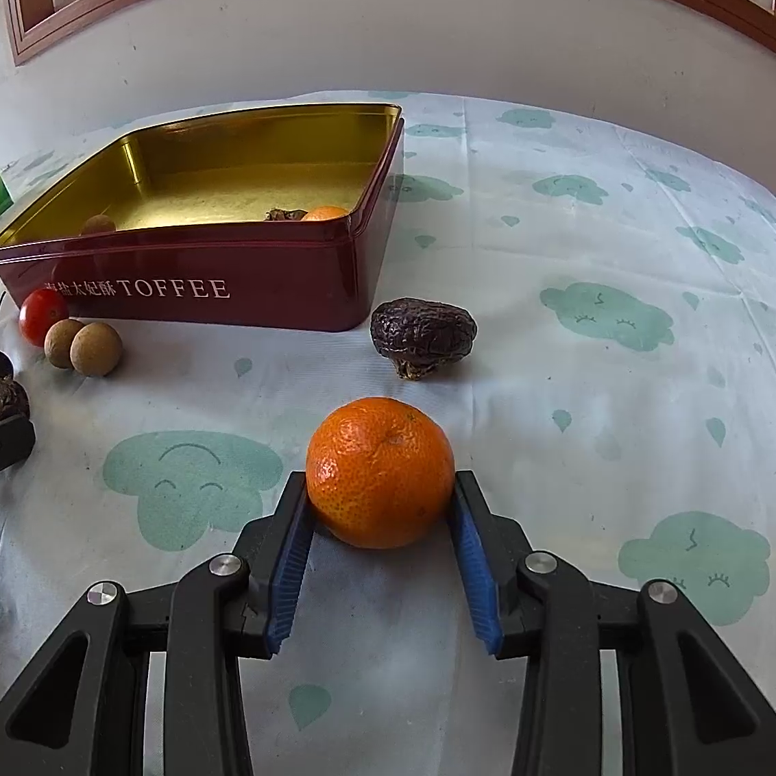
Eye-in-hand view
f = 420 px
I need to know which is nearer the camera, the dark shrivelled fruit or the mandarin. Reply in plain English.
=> I'd say the mandarin.
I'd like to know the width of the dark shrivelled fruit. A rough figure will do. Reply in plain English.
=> Looks like 0.04 meters.
